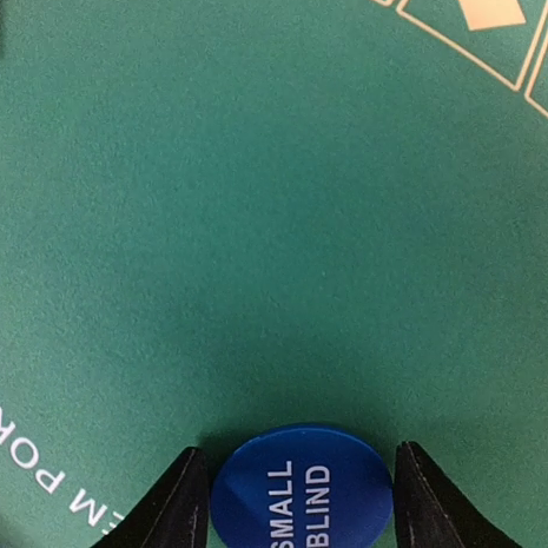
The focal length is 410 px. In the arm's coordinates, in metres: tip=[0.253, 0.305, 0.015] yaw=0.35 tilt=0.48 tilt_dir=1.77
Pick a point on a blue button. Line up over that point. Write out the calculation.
Blue button: pixel (302, 487)
Spot straight below the gripper: (302, 467)
Error right in the image ≈ 0.000 m
Error up in the image ≈ -0.003 m
Image right, in the arm's axes = (cos(yaw), sin(yaw)) = (cos(0.35), sin(0.35)) = (0.939, 0.343)
Image up, in the arm's axes = (-sin(yaw), cos(yaw)) = (-0.343, 0.939)
Move = error right · image right + error up · image up = 0.000 · (0.939, 0.343) + (-0.003) · (-0.343, 0.939) = (0.001, -0.003) m
Target = tip + move = (0.253, 0.305) + (0.001, -0.003) = (0.254, 0.302) m
Length of the move = √(0.001² + (-0.003)²) = 0.003 m
Lined up already (within 0.02 m)? 0.003 < 0.02, so yes
